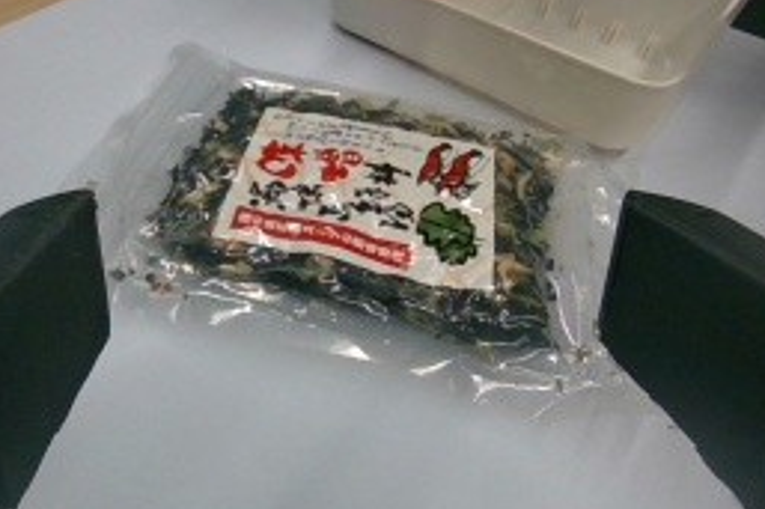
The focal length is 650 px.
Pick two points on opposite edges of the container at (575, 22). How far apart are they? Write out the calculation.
True span ≈ 21.8 cm
Opposite edges: (340, 26), (727, 26)
Apparent span = 727 − 340 = 387 px
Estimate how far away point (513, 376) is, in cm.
25.1
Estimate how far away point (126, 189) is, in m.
0.296
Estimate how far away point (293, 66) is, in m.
0.400
